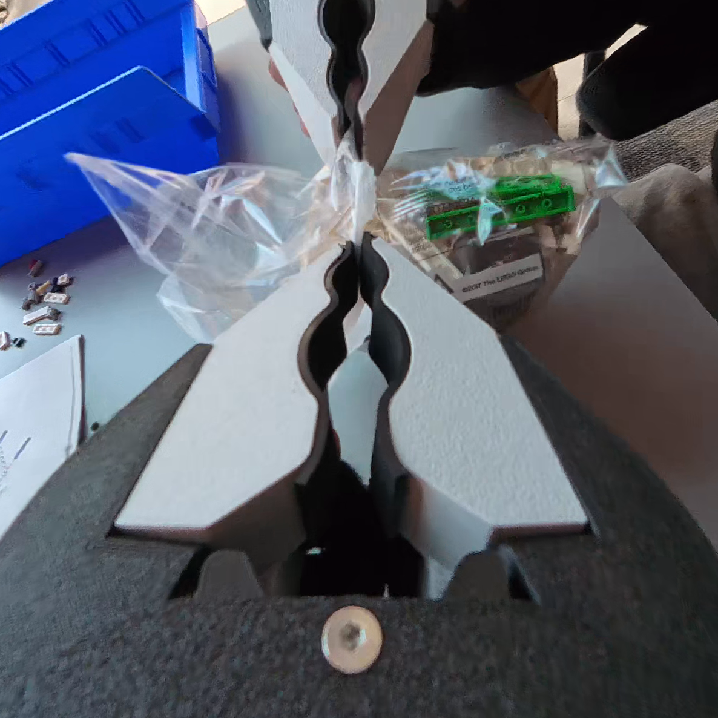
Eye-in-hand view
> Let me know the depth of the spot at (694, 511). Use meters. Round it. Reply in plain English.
The distance between the lens and the spot at (694, 511) is 0.21 meters.
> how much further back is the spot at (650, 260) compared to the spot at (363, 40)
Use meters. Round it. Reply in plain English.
How much farther the spot at (650, 260) is than the spot at (363, 40) from the camera: 0.09 meters.
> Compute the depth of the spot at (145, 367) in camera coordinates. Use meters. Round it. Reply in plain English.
The camera sees the spot at (145, 367) at a depth of 0.34 meters.
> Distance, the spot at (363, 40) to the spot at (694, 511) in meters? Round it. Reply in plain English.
The direct distance between the spot at (363, 40) and the spot at (694, 511) works out to 0.22 meters.
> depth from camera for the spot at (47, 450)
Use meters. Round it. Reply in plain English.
In camera coordinates, the spot at (47, 450) has a depth of 0.33 meters.
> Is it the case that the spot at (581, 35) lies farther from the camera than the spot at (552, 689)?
yes
